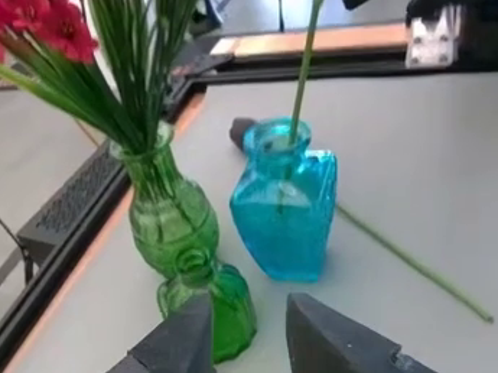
> Scanning the photo from right to left, which object comes up first: the green vase @ (x=171, y=213) or the blue vase @ (x=283, y=198)?
The blue vase.
> If a grasp were aimed at the exact centre of this view, on which side of the green vase @ (x=171, y=213) would the gripper close, right or left?
Right.
> If the blue vase @ (x=283, y=198) slid a bit rightward in the camera's view, would the room between it and the gripper become smaller or larger?
Larger.
